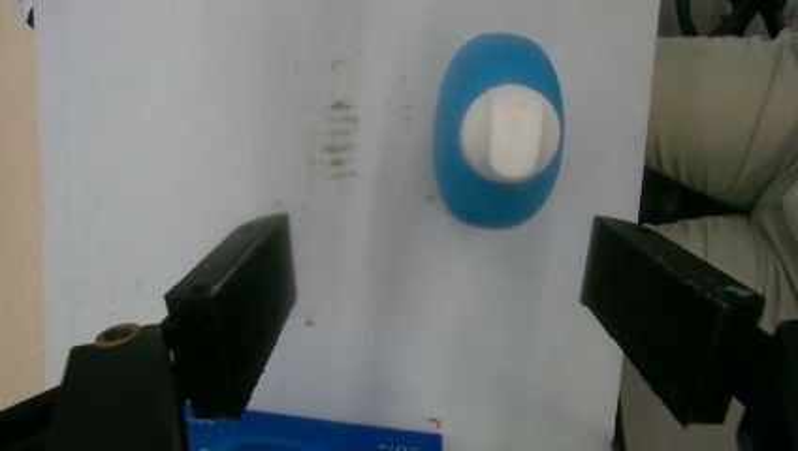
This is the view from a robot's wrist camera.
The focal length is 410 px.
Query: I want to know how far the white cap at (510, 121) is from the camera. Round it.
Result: 5 inches
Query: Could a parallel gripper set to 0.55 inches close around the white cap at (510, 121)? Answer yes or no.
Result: no
